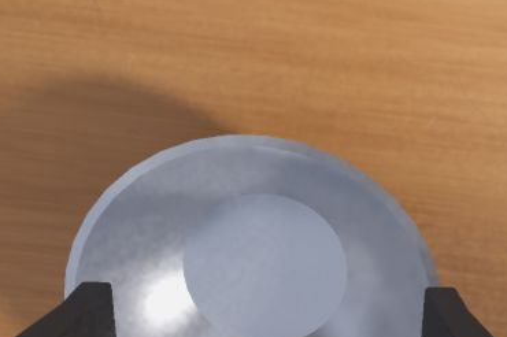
The left/right displacement of the bowl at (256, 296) relative to the tool tip is 8 mm to the left.
From the fingertips, the distance to point (443, 259) comes to 72 mm.
The lateral move that lines the hand up with point (392, 130) is 39 mm to the right.
The approach-axis offset between the TCP and the bowl is 42 mm.
